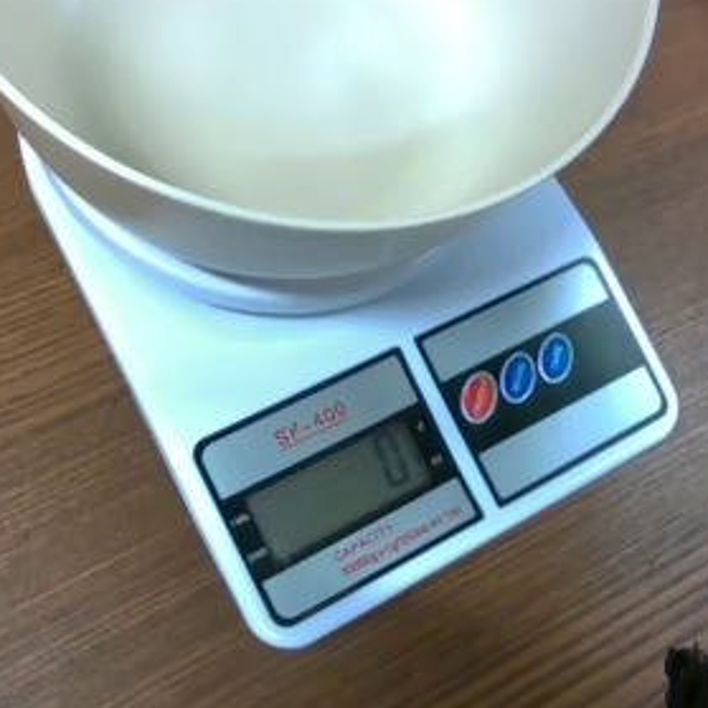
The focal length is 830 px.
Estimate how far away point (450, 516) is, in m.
0.236
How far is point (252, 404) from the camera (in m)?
0.229
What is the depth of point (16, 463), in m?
0.237
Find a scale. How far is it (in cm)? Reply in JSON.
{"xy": [384, 409], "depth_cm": 23.6}
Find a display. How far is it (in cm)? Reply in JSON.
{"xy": [374, 473], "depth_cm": 23.3}
